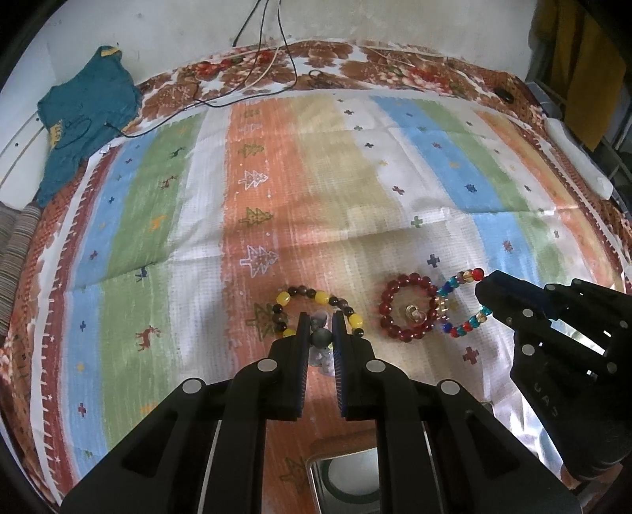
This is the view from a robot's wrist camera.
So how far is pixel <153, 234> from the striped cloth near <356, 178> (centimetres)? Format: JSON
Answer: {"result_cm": 28.8}
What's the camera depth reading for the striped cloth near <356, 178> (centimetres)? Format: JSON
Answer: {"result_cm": 32.0}
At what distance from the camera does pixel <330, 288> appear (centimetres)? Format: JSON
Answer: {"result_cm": 24.5}
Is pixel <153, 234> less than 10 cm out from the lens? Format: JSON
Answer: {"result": false}
